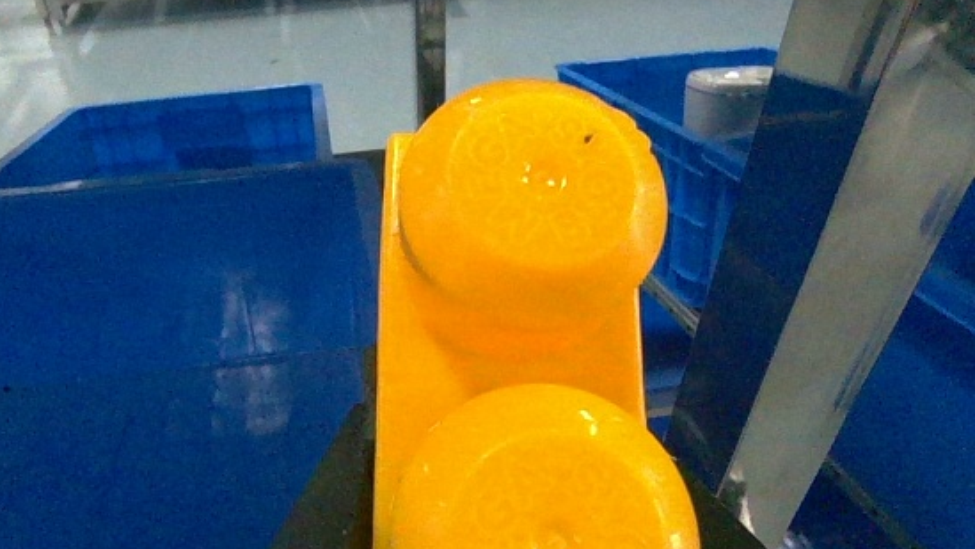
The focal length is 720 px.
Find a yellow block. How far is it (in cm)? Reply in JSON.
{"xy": [539, 535], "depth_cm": 6.4}
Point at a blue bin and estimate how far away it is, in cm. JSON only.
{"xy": [274, 123], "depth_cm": 94.8}
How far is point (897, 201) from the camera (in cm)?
17.6
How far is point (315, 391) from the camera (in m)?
0.565
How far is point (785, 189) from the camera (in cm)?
18.8
